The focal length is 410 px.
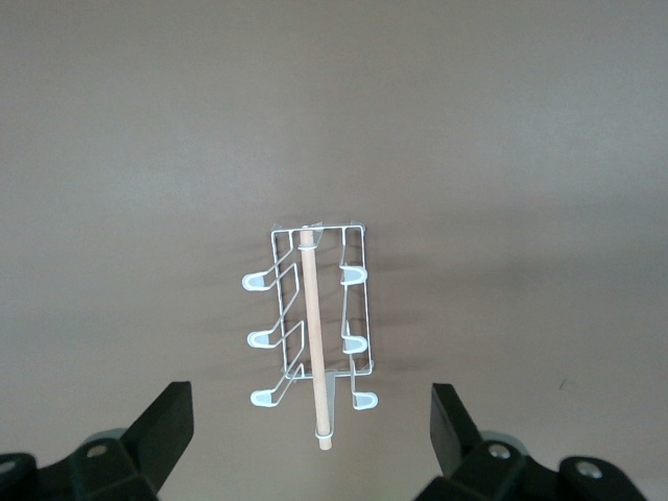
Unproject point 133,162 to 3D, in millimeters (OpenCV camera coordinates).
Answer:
(-294, -134, 579)

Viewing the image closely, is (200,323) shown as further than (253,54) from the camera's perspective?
Yes

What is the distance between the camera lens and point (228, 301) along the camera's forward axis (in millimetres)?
611

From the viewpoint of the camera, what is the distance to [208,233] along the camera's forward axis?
1.949ft

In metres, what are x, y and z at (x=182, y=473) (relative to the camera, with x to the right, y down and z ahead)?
(-0.256, 0.360, 0.661)

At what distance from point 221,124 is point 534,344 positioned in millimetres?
564

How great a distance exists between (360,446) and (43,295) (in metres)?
0.546

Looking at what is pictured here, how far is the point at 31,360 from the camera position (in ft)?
2.071

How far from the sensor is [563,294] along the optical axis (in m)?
0.597

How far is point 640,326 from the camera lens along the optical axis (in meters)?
0.603

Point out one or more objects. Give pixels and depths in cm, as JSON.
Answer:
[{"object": "holder", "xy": [310, 313], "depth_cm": 42.6}]

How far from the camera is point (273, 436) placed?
0.646 meters

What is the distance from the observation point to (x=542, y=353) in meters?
0.613

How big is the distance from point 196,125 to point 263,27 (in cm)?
16.2

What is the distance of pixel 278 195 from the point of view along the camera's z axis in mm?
583

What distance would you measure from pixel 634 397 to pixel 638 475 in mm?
135
